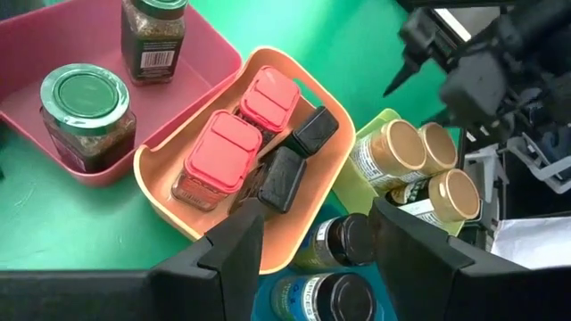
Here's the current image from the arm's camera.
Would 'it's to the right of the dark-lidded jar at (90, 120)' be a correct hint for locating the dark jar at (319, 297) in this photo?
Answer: Yes.
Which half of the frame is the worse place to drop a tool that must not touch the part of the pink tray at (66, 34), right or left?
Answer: Left.
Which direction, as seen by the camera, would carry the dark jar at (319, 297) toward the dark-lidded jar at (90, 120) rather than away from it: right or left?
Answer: Left.
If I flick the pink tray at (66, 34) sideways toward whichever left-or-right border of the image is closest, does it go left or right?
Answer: Left.
